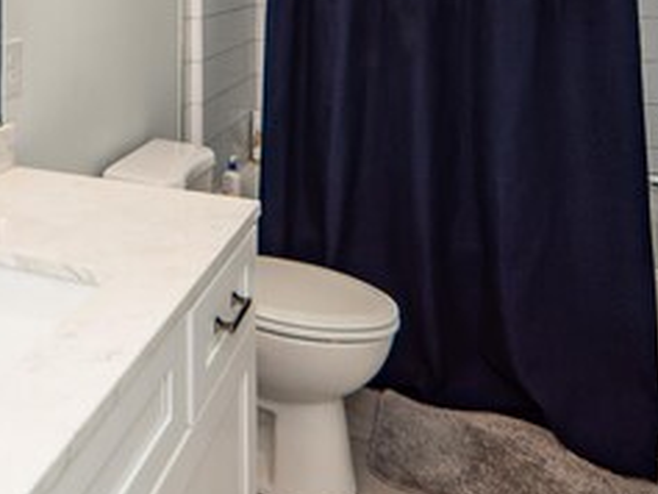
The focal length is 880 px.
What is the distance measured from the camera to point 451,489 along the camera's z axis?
7.64 feet

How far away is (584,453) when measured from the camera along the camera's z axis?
2.52m

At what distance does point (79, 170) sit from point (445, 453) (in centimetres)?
119

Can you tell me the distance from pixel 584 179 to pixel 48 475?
200 centimetres

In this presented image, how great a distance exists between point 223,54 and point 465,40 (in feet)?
2.80

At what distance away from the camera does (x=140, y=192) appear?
1444 mm

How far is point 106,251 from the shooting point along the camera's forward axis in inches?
46.4

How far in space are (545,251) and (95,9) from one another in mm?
1358

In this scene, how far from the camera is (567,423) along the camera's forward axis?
2.55m

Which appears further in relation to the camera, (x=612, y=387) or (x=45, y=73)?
(x=612, y=387)

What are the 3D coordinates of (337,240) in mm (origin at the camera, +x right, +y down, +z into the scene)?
(7, -28, 2686)

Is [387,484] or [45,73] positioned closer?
[45,73]

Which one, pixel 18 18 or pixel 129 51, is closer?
pixel 18 18

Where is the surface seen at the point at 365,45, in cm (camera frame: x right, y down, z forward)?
(9, -59, 257)

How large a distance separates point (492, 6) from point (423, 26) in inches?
7.3

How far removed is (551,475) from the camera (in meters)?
2.42

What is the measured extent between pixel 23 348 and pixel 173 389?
208 millimetres

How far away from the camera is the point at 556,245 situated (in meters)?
2.55

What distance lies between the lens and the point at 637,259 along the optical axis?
2456 millimetres

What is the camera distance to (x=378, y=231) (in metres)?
2.68

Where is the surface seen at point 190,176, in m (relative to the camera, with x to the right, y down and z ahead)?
(-0.35, -0.18, 2.20)
